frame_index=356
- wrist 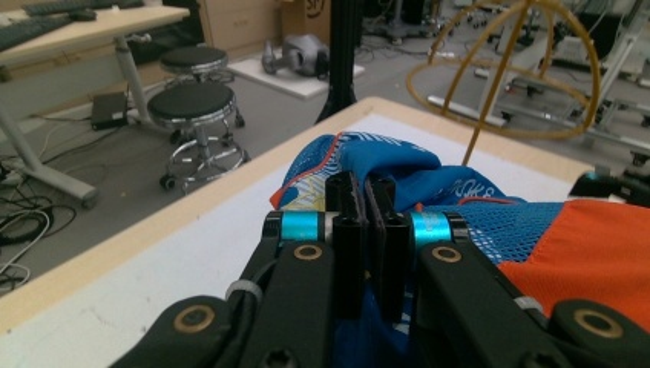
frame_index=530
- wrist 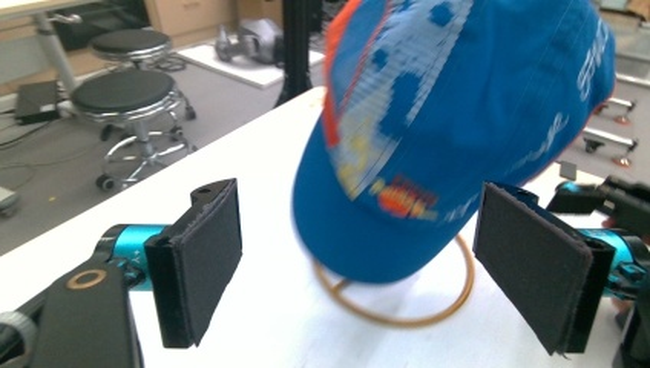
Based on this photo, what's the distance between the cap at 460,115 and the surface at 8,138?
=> 2.07 m
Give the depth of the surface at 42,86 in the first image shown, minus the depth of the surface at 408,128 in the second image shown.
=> 1.24 m
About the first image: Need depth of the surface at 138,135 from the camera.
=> 1.82 m
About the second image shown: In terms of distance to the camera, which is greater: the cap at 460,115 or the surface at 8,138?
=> the surface at 8,138
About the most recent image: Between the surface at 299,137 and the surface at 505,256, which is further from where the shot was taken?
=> the surface at 299,137
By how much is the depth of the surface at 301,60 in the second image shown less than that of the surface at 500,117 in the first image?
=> 0.84 m
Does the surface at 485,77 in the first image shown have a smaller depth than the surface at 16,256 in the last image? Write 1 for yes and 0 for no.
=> 0
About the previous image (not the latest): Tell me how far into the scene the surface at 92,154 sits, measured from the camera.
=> 1.67 m
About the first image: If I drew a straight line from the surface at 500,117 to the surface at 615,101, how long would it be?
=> 0.67 m
